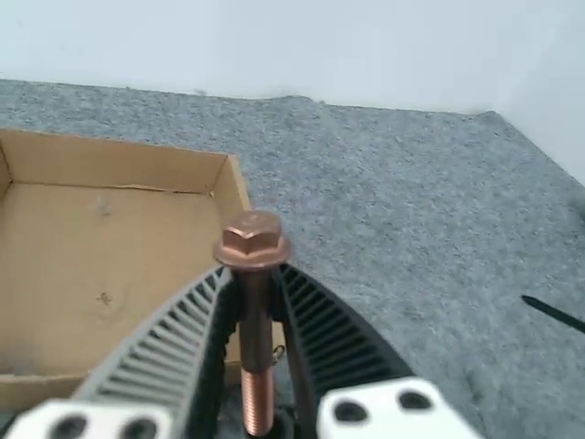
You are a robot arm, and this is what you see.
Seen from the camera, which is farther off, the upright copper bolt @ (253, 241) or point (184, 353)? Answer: the upright copper bolt @ (253, 241)
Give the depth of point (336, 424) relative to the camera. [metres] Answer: 0.069 meters
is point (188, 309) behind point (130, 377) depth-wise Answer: yes
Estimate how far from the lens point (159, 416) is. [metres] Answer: 0.069 meters
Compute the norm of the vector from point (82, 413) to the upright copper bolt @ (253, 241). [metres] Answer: 0.057 meters
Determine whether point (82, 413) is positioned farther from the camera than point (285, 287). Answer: no
